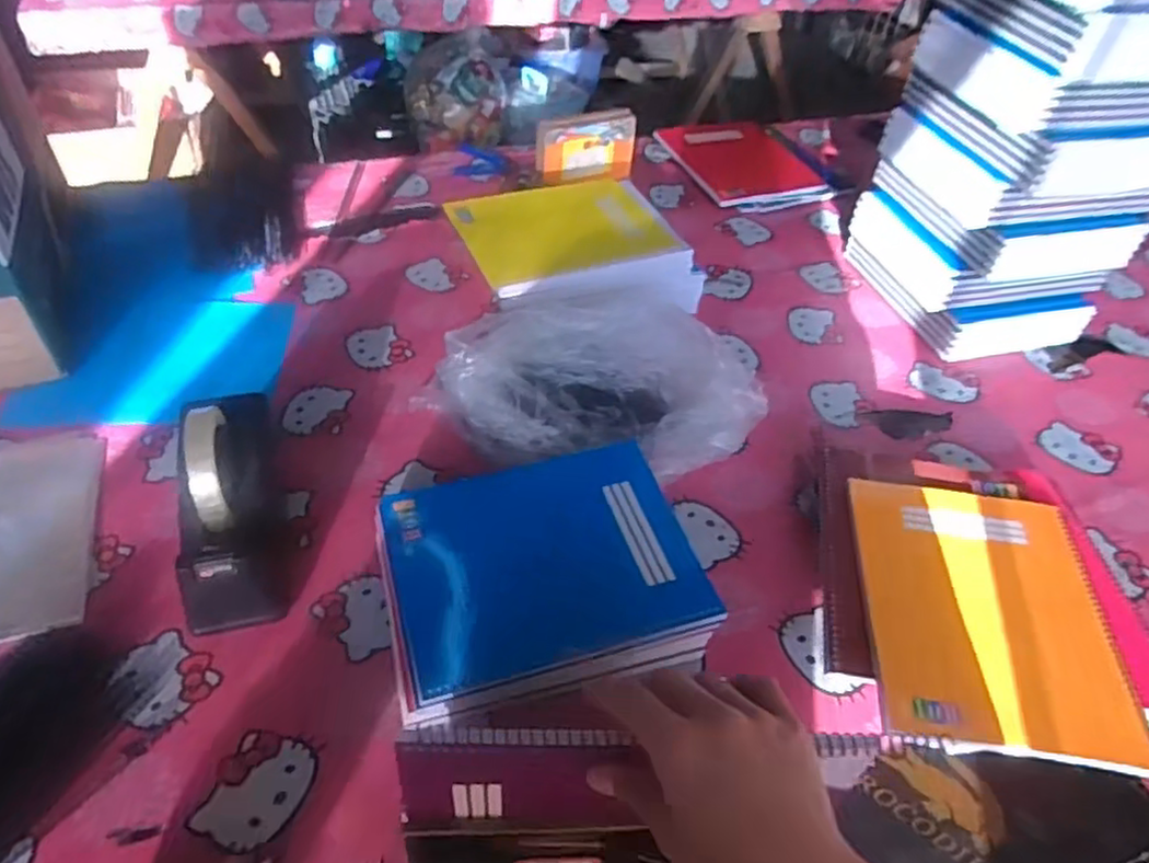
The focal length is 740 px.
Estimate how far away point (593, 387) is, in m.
0.740
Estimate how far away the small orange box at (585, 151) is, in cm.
116.7
